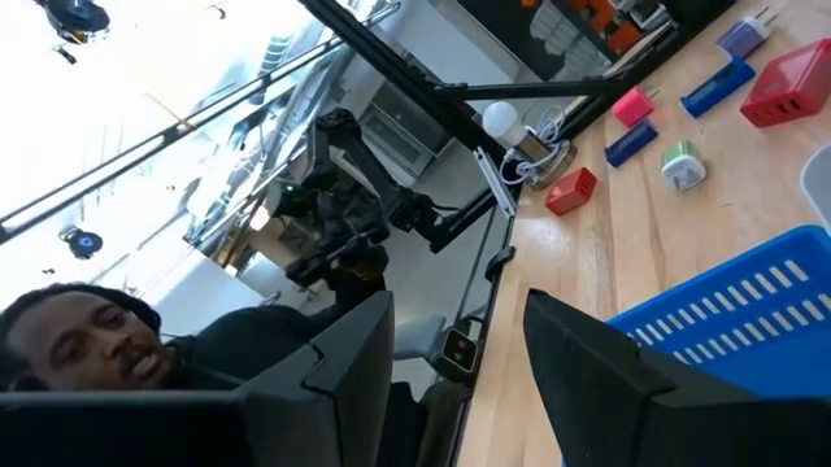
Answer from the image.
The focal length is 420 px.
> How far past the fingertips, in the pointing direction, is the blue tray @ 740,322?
10.2 centimeters
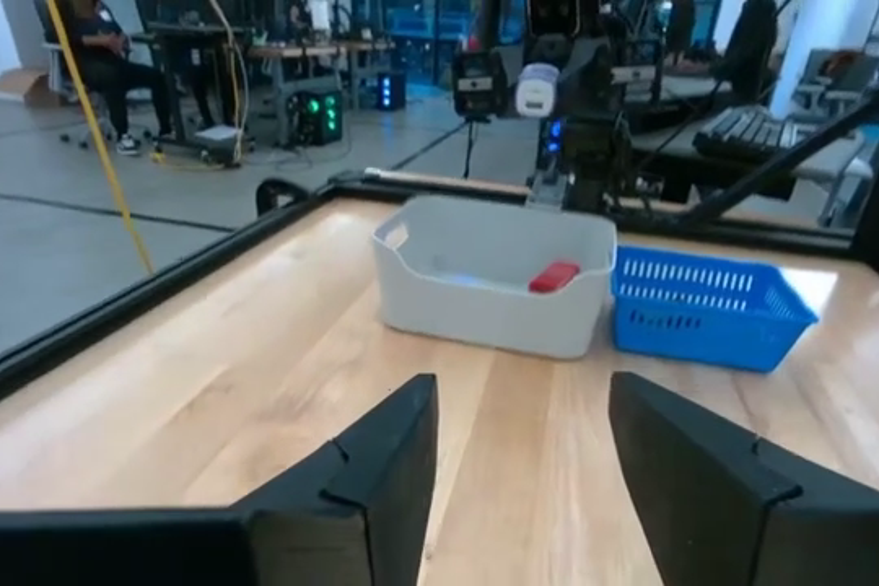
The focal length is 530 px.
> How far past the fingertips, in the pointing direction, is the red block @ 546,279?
32.5 centimeters
